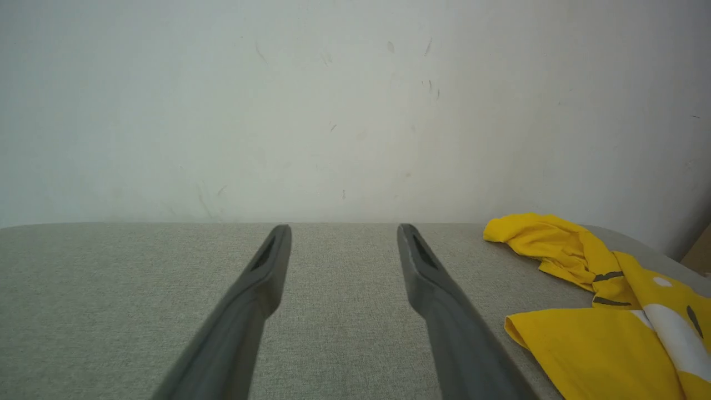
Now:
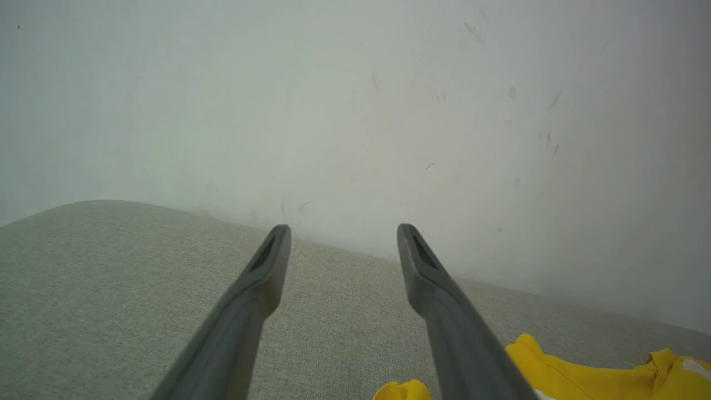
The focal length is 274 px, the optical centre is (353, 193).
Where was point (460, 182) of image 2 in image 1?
[364, 138]
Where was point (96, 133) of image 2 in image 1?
out of view
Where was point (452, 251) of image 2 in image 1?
[372, 202]
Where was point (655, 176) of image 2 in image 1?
[521, 104]
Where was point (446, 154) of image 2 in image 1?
[346, 114]
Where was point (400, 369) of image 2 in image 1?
[314, 302]
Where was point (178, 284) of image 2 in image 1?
[87, 286]
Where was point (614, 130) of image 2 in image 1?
[482, 69]
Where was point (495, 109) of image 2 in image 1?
[379, 65]
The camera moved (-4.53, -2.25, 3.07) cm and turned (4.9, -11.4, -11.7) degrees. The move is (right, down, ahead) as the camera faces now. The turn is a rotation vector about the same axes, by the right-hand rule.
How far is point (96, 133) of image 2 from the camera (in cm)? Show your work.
Match in image 1: out of view, so can't triangulate
Estimated depth ≈ 48.7 cm
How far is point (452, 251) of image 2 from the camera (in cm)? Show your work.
Match in image 1: (372, 202)
Lens distortion: small
Corrected for the turn = (372, 202) rotated by (-4.9, 11.4, 11.7) degrees = (423, 236)
Parallax in x = 423 - 452 = -29 px
Pixels from centre = 423 - 353 = 70 px
Depth = (focal length × move right - pixels from centre × move ahead) / parallax = (274 × (-4.53) - 70 × 3.07) / (-29) = (-1241.22 - 214.9) / (-29) = -1456.12 / (-29) = 50.2 cm
